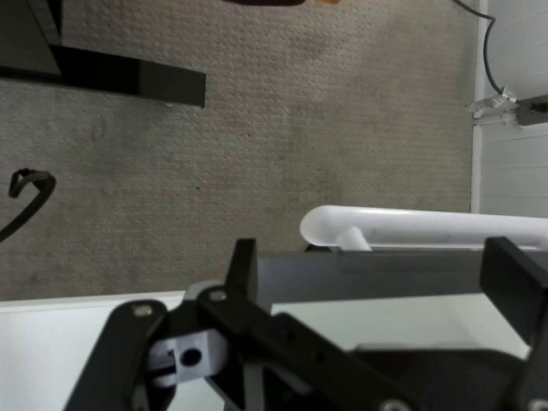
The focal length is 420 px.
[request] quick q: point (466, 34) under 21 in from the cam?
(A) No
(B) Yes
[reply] (A)
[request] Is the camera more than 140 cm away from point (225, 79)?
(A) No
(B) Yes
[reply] (A)
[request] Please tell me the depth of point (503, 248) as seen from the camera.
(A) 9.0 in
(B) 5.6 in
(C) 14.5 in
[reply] (B)
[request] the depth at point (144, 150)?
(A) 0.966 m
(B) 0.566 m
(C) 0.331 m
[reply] (A)
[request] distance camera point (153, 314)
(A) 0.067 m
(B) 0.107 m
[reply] (B)
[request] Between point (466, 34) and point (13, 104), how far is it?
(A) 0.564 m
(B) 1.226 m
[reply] (B)
